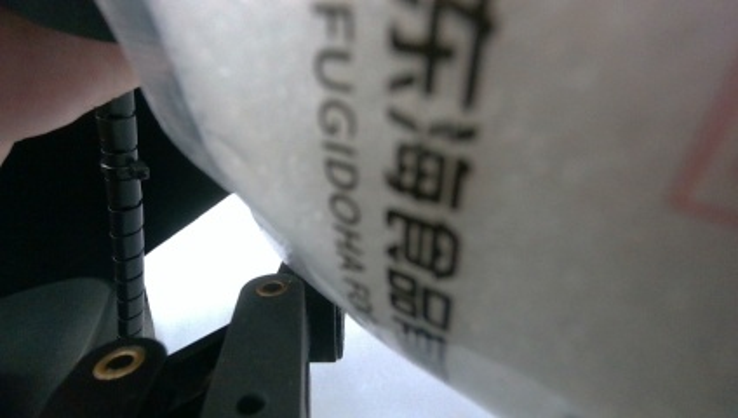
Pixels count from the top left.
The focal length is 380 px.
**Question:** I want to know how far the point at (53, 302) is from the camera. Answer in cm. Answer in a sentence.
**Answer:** The z-distance from the camera to the point at (53, 302) is 22 cm.

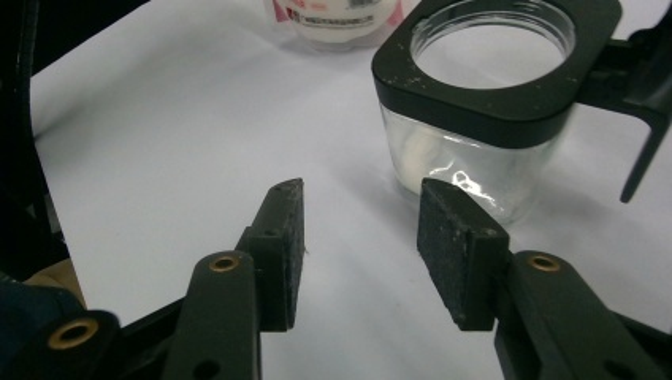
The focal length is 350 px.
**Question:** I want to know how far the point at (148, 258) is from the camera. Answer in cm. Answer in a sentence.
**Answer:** The z-distance from the camera to the point at (148, 258) is 23 cm.

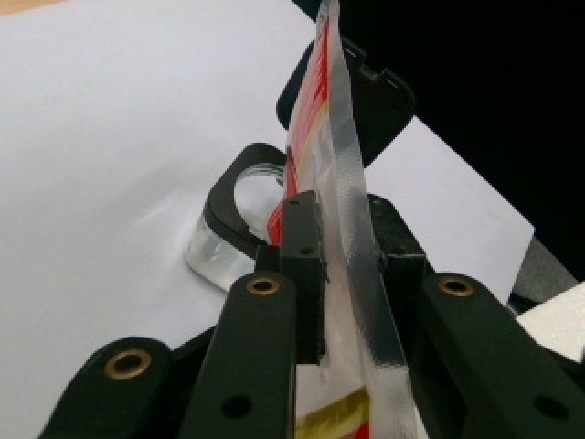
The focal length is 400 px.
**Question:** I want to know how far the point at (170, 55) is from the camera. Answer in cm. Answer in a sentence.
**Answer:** The z-distance from the camera to the point at (170, 55) is 38 cm.

